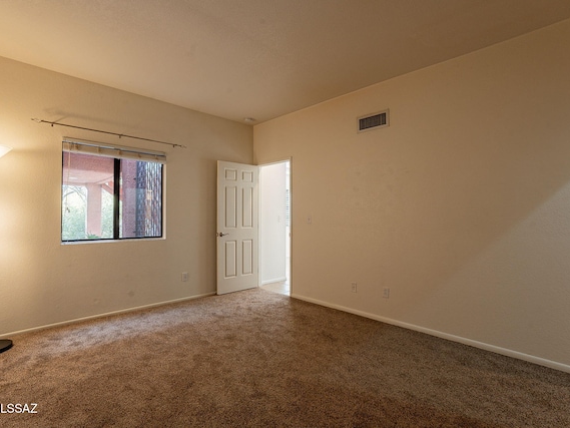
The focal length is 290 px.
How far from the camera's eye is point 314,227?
419cm

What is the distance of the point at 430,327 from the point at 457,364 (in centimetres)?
63

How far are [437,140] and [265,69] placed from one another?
1962 millimetres

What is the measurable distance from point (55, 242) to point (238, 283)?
2.54 metres

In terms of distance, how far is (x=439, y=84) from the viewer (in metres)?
3.08

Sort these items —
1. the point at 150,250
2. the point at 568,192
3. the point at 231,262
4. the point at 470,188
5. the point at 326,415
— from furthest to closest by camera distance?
1. the point at 231,262
2. the point at 150,250
3. the point at 470,188
4. the point at 568,192
5. the point at 326,415

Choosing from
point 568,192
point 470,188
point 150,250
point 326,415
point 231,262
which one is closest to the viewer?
point 326,415

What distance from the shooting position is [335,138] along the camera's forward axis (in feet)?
13.0

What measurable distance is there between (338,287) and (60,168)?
11.9 ft

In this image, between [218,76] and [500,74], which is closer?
[500,74]

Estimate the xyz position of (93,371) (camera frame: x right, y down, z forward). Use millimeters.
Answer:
(-1512, 1239, 2197)

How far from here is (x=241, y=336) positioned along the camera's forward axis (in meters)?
2.91

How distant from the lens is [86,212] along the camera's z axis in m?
3.41

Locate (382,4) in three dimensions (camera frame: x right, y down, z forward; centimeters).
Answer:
(72, -158, 221)

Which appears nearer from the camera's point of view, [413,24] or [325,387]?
[325,387]

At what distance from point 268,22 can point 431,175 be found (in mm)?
2179

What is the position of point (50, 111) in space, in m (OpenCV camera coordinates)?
(-2.60, -1.13, 3.06)

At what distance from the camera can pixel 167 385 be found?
205 cm

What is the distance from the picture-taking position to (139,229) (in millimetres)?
3868

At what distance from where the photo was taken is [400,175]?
336 cm

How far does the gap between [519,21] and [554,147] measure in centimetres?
107

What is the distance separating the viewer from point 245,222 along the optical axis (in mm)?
4819

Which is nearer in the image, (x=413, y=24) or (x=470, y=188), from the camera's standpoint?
(x=413, y=24)
